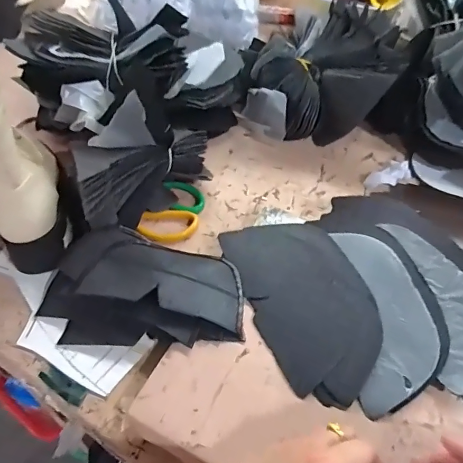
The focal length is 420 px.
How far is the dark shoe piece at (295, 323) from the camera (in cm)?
45.5
